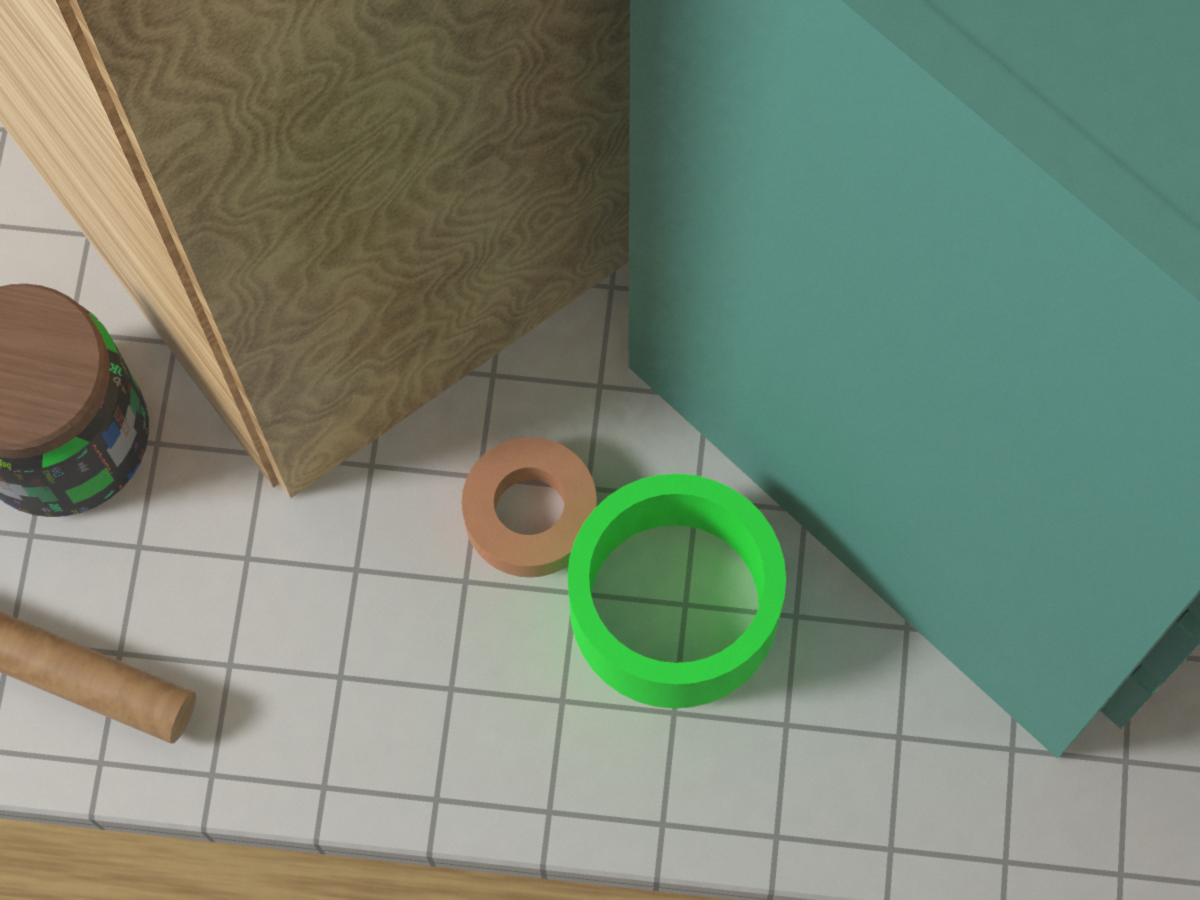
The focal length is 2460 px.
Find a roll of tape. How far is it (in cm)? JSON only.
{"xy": [509, 472], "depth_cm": 111.0}
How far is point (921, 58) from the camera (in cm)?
69.1
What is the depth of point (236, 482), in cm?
113.0
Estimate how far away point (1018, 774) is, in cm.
108.3
